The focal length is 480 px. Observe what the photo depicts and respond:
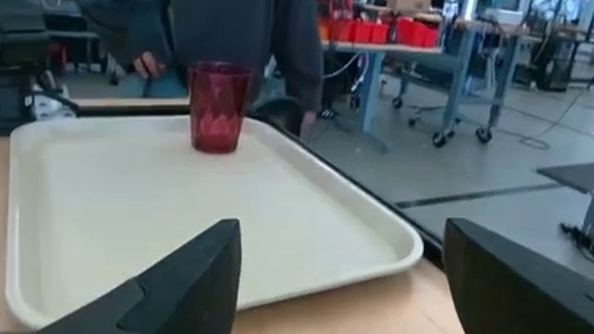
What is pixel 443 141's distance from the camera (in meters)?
3.669

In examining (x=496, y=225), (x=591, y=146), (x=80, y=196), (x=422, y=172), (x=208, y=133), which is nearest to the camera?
(x=80, y=196)

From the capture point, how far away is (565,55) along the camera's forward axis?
517.2cm

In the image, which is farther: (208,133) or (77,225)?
(208,133)

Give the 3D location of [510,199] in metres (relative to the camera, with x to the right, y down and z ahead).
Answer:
(1.299, 0.195, 2.871)

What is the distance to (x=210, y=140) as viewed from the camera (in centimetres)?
64.2

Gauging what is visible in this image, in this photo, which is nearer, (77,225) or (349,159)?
(77,225)

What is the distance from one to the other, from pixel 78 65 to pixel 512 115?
4206 millimetres

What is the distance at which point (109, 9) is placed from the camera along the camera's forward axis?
0.456m

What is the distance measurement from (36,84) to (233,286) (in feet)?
2.236

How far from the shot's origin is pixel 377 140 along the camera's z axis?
3.482 m

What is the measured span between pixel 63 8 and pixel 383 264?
4490 mm

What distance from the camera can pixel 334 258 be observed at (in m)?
0.443

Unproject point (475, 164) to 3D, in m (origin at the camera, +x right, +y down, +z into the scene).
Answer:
(1.285, -0.022, 3.402)

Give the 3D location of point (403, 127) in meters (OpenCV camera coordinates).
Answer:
(0.911, -0.340, 4.040)

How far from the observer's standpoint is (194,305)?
0.073 meters

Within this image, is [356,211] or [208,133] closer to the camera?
[356,211]

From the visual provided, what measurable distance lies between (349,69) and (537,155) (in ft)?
5.456

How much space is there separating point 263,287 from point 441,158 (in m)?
3.216

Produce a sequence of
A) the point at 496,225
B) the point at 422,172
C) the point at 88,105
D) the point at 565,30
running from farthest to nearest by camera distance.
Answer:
1. the point at 565,30
2. the point at 422,172
3. the point at 496,225
4. the point at 88,105

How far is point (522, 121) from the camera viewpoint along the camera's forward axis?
180.76 inches

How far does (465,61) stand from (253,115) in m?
3.133

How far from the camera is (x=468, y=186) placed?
295.1 centimetres
